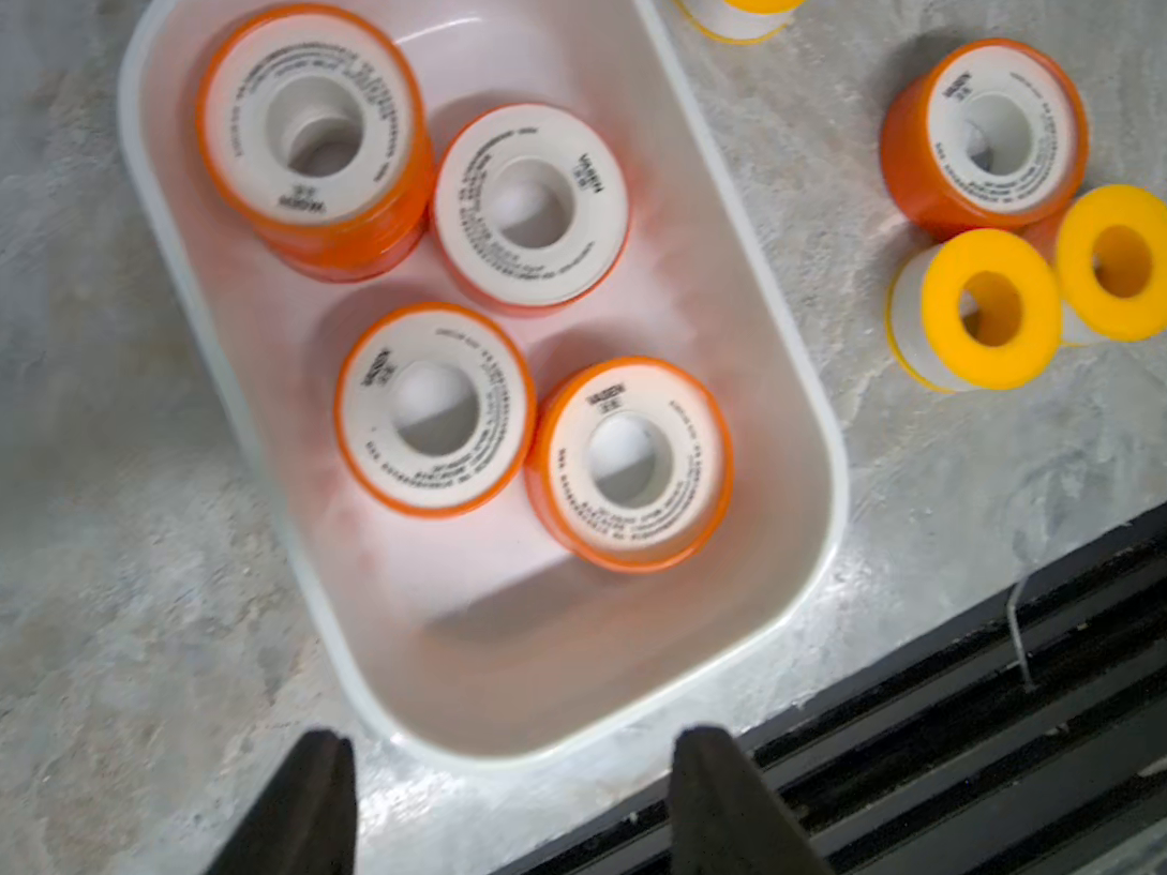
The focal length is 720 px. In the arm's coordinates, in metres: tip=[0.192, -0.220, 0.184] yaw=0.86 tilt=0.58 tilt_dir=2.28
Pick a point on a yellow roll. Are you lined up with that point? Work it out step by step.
Yellow roll: at (1117, 251)
Spot straight below the gripper: (471, 541)
Error right in the image ≈ 0.256 m
Error up in the image ≈ 0.103 m
Image right, in the arm's axes = (cos(yaw), sin(yaw)) = (cos(0.86), sin(0.86)) = (0.652, 0.758)
Image up, in the arm's axes = (-sin(yaw), cos(yaw)) = (-0.758, 0.652)
Move = error right × image right + error up × image up = 0.256 × (0.652, 0.758) + 0.103 × (-0.758, 0.652) = (0.089, 0.261) m
Goal = tip + move = (0.192, -0.220) + (0.089, 0.261) = (0.281, 0.041) m
Length of the move = √(0.089² + 0.261²) = 0.276 m
Lined up (within 0.02 m)? 0.276 ≥ 0.02, so no
